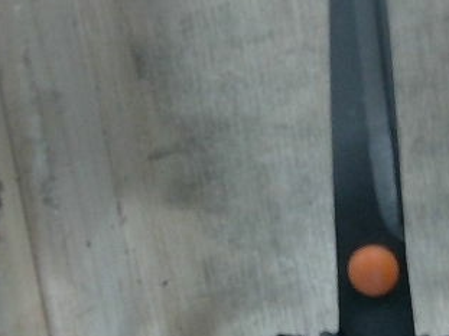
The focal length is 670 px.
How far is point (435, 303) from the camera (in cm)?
21.0
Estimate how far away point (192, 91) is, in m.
0.214
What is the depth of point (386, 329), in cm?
13.7
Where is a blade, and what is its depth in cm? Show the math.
Position in the image: (377, 329)
Endpoints: (333, 114), (393, 111)
Size in the image = √((393 - 333)² + (114 - 111)²) = 60 px
Real size ≈ 1.3 cm
Distance from the camera = focal length · real size / size in the image = 670 · 1.3 / 60 = 14.5 cm
